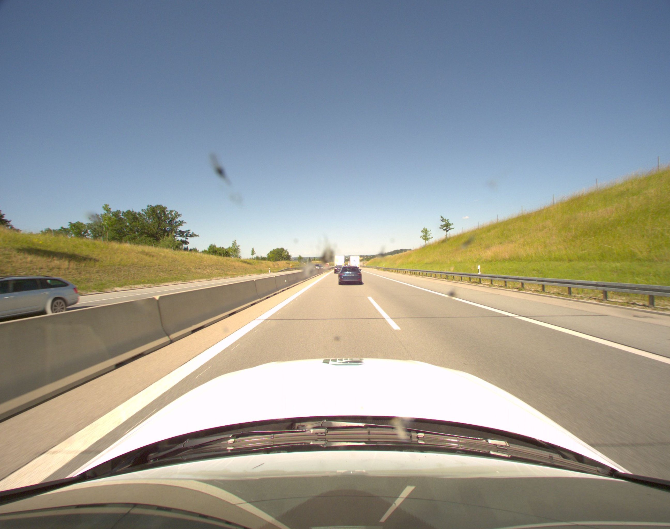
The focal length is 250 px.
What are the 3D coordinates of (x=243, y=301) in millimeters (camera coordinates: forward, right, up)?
(9447, -3643, -1447)

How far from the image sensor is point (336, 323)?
643 centimetres

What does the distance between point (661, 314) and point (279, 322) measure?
417 inches

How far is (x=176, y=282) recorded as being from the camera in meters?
27.5

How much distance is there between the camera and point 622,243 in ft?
40.6

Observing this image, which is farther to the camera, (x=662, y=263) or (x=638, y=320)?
(x=662, y=263)

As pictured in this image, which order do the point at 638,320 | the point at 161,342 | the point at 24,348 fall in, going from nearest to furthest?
the point at 24,348 < the point at 161,342 < the point at 638,320

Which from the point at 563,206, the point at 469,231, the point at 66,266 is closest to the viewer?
the point at 66,266

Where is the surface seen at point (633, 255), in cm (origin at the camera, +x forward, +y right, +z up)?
(1131, 1324, 34)

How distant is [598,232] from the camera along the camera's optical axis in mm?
14880

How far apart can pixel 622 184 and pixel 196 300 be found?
105ft

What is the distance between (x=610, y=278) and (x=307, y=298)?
42.8 feet

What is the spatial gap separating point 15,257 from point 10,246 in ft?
9.18

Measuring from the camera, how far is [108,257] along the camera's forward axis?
85.5 feet

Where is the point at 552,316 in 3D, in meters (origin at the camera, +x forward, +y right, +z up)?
(7.02, 5.96, -1.46)

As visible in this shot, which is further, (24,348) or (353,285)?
(353,285)

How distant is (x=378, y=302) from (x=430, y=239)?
4864 centimetres

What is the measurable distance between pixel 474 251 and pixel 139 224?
94.7m

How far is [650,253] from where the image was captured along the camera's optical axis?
34.9 ft

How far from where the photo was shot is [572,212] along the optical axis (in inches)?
850

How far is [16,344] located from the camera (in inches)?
116

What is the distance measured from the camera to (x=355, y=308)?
876cm

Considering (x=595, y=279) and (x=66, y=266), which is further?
(x=66, y=266)
